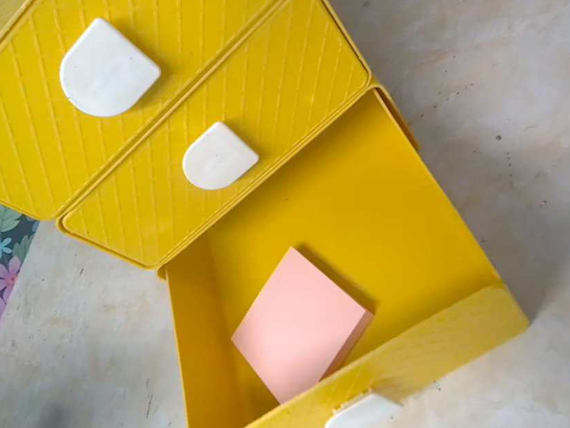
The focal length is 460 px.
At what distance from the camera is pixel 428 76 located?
347 mm

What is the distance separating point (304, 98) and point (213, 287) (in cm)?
16.9

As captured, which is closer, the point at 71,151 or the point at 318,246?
the point at 71,151

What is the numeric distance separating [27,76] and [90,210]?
0.267 ft

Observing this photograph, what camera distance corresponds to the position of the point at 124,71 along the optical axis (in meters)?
0.201

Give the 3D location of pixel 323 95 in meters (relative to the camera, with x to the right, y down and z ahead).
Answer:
(0.021, -0.061, 0.259)

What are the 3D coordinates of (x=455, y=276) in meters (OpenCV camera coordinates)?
(0.098, 0.034, 0.269)

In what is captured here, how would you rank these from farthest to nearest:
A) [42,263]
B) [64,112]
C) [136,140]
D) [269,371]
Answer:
[42,263]
[269,371]
[136,140]
[64,112]

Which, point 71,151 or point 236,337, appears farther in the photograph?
point 236,337

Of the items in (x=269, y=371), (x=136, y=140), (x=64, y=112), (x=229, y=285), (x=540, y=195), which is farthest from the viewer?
(x=229, y=285)

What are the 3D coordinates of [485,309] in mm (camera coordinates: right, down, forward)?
(87, 39, 204)

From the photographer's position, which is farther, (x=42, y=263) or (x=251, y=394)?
(x=42, y=263)

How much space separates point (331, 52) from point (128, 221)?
14.7cm

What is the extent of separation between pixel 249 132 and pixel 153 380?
23.0cm

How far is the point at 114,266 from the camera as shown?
48.8cm

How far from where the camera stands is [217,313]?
34.5 cm

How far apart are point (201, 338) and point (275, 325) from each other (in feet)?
0.168

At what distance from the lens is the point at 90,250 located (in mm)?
532

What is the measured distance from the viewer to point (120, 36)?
0.631ft

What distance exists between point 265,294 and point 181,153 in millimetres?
124

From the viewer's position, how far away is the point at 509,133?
0.954 ft

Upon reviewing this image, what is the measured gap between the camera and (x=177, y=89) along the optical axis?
226 mm

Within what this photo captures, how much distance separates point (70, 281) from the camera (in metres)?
0.530
